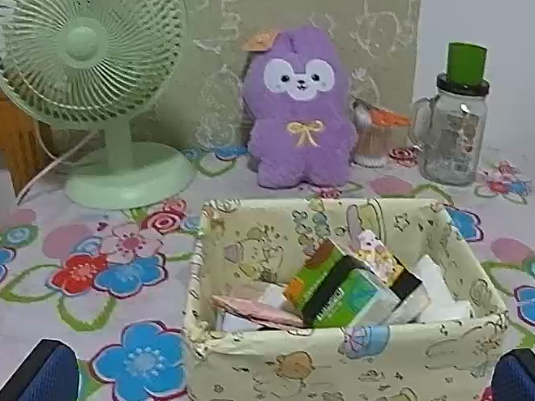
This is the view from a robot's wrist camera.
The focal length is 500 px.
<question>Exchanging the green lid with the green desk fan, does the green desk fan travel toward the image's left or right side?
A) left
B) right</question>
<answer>B</answer>
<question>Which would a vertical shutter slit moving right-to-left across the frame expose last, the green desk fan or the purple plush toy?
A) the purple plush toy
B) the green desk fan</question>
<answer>B</answer>
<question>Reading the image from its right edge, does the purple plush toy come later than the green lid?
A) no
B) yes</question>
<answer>B</answer>
